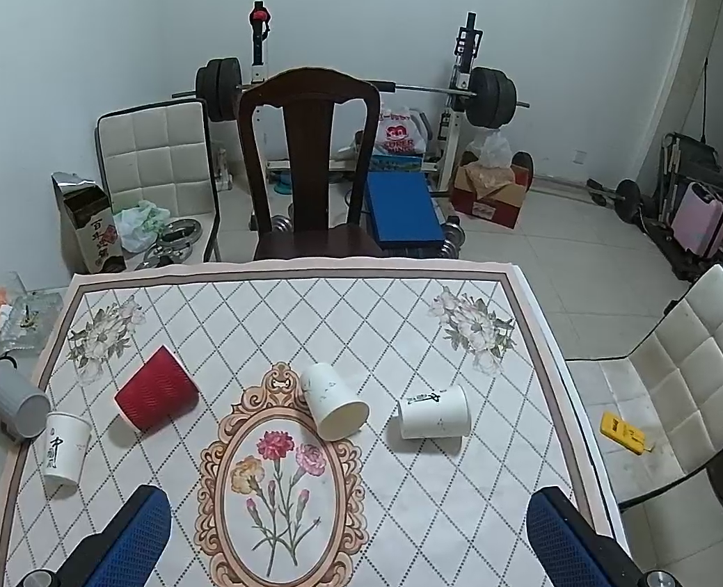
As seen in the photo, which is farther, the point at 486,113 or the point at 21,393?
the point at 486,113

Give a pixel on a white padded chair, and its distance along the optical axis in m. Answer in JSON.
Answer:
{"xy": [700, 375], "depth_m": 0.800}

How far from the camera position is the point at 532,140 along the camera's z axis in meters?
2.398

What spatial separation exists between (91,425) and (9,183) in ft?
2.297

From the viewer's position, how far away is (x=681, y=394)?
0.848 meters

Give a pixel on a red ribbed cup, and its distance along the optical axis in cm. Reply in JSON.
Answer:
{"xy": [155, 397], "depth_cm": 49.3}

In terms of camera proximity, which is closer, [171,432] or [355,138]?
[171,432]

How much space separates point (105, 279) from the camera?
724 mm

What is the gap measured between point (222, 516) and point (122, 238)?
39.54 inches

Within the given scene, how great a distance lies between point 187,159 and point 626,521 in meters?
1.852

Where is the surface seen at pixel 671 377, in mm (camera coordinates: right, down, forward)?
(809, 179, 890)

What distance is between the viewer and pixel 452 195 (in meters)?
2.235

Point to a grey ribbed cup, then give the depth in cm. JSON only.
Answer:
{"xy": [16, 400], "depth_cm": 44.2}

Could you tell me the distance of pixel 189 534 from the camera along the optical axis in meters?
0.418

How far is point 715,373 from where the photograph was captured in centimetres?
75.6

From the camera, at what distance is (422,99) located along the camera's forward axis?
219.8 cm

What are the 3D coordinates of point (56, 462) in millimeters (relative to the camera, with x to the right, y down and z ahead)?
(-388, 197, 410)

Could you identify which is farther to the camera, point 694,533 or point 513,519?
point 694,533

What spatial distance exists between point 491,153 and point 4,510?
225.0 centimetres

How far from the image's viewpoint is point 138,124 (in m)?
1.194
